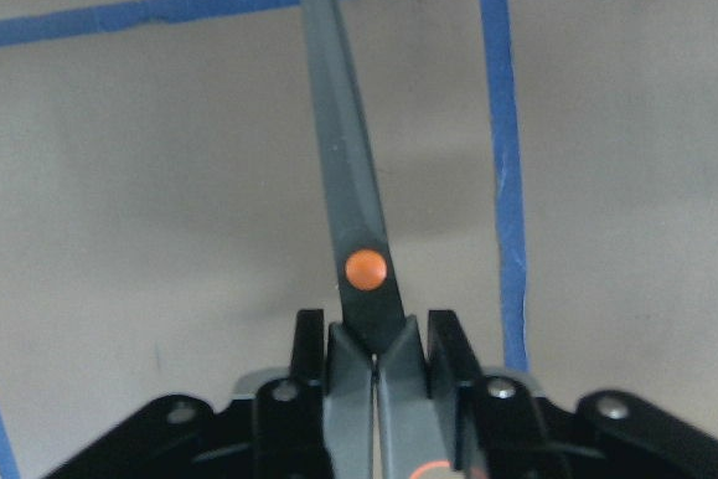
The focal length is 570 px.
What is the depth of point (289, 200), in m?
0.230
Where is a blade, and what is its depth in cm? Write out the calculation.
Pixel: (372, 312)
Endpoints: (318, 144), (366, 134)
Size in pixels = √((366 - 318)² + (144 - 134)²) = 49 px
Actual size ≈ 1.2 cm
Depth = focal length × actual size / size in pixels = 570 × 1.2 / 49 = 14.0 cm
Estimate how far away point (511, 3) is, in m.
0.208
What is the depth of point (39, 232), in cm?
23.7
